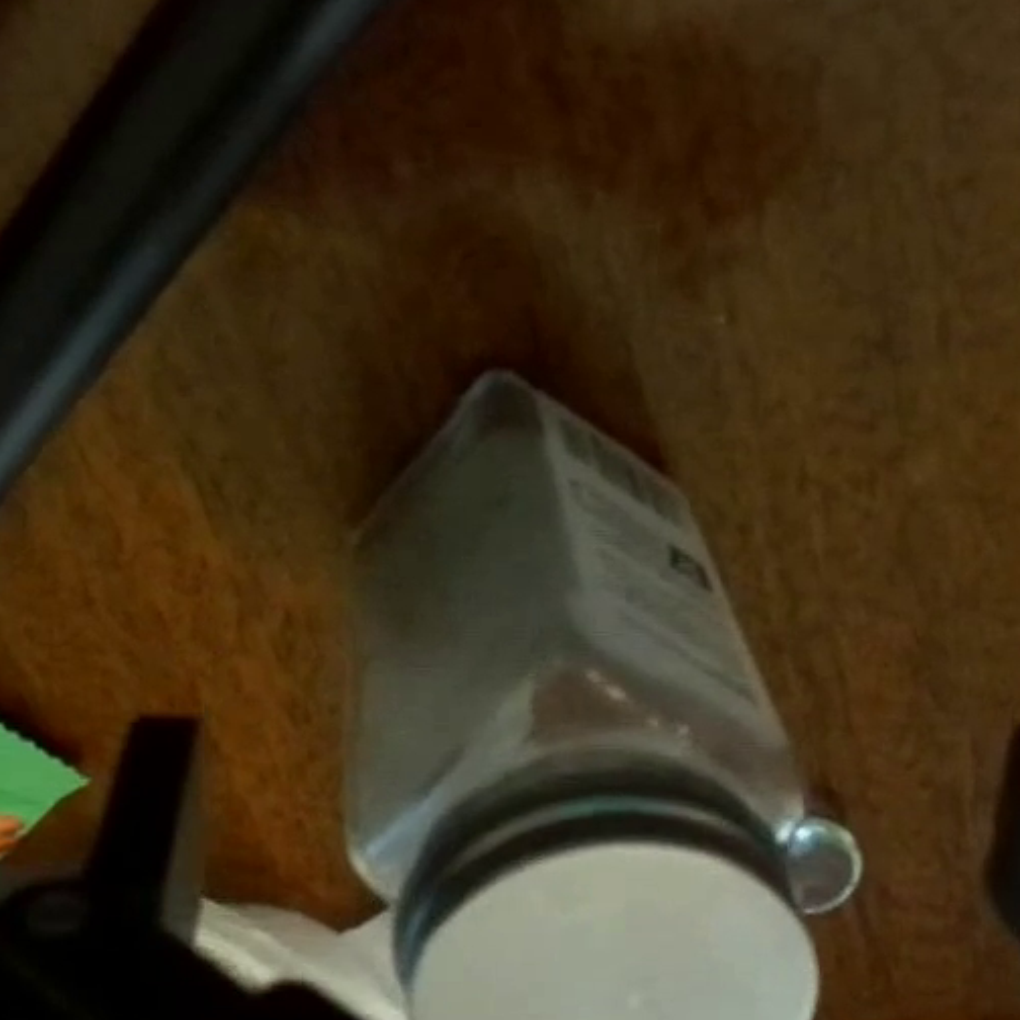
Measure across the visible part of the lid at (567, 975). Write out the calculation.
True span: about 4.3 cm
Opposite edges: (407, 988), (815, 957)
Span in the image = sqrt((815 - 407)^2 + (988 - 957)^2) = 409 px
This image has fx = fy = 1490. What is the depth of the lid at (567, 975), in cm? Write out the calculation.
Distance = focal length * true span / span in the image = 1490 * 4.3 / 409 = 15.7 cm
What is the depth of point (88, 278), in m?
0.17
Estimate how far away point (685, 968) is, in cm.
15.6
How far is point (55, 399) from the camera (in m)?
0.18
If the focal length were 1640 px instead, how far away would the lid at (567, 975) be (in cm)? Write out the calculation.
Distance = focal length * true span / span in the image = 1640 * 4.3 / 409 = 17.2 cm
